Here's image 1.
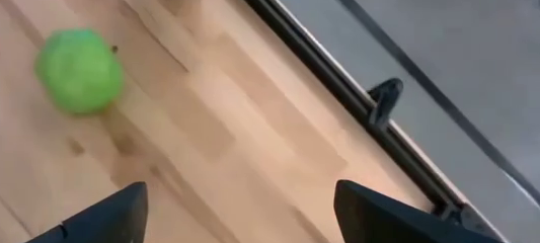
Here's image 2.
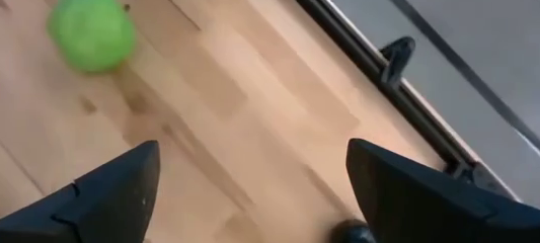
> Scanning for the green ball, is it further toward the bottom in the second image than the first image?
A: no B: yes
A
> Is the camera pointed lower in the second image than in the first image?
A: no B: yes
B
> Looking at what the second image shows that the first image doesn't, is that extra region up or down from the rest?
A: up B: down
B
